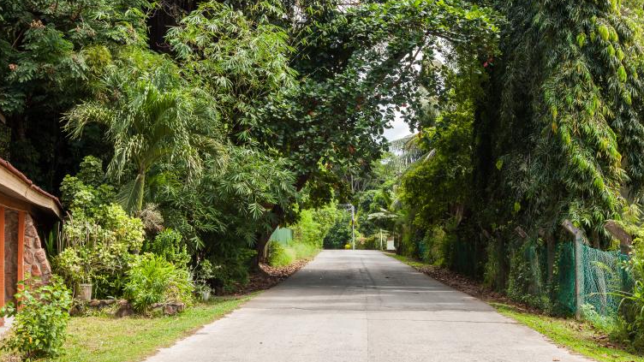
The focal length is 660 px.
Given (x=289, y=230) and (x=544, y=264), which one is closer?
(x=544, y=264)

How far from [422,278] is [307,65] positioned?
929 centimetres

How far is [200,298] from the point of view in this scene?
51.7 feet

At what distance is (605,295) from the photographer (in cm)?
1148

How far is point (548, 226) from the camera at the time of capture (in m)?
14.3

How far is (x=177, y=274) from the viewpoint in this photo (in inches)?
551

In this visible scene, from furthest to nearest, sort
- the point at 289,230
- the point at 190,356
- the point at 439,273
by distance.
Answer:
the point at 289,230 > the point at 439,273 > the point at 190,356

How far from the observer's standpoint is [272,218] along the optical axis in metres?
19.4

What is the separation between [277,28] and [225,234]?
20.8 ft

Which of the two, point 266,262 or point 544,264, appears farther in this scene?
point 266,262

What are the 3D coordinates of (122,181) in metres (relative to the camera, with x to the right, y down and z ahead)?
(-4.60, 0.02, 15.26)

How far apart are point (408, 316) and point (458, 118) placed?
11962mm

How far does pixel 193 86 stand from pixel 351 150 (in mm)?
5147

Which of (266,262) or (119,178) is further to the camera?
(266,262)

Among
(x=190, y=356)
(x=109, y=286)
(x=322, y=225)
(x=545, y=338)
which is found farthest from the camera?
(x=322, y=225)

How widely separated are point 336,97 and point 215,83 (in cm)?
346

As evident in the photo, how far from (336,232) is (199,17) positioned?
55.1 m

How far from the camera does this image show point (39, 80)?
51.8 ft

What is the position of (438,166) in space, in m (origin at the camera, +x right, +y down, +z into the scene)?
(4.46, -0.55, 25.09)

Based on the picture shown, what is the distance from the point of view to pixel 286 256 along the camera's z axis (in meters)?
33.6

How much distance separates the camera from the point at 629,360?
28.1 ft

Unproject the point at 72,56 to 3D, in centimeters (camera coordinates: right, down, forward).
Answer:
(-564, -282, 1508)

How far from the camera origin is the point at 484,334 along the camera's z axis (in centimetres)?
1064
